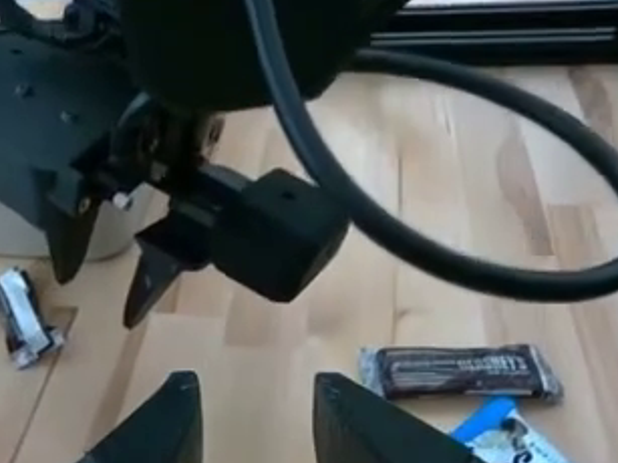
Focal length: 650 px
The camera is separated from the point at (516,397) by 32.0 cm.
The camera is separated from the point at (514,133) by 49.4 cm.
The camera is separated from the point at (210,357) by 33.6 cm.
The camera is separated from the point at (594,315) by 36.3 cm.
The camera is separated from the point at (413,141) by 48.7 cm.
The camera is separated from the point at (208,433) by 30.0 cm.
